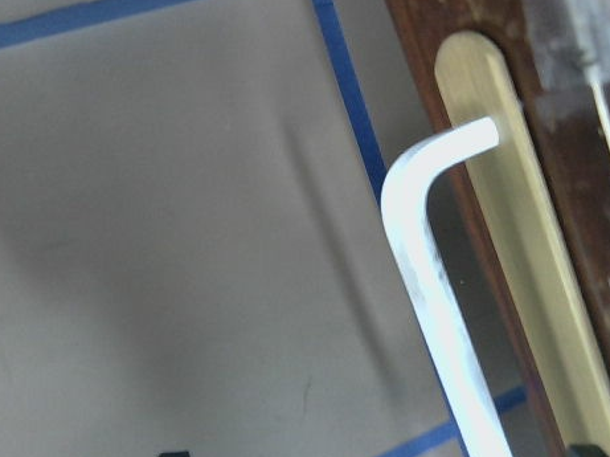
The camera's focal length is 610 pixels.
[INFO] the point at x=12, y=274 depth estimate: 0.254 m.
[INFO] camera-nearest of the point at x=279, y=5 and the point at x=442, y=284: The point at x=442, y=284.
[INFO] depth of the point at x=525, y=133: 0.138 m.
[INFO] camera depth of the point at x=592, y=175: 0.127 m.
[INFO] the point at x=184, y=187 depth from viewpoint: 0.273 m.
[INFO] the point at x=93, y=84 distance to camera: 0.262 m.
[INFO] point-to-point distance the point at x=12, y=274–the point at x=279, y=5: 0.164 m.
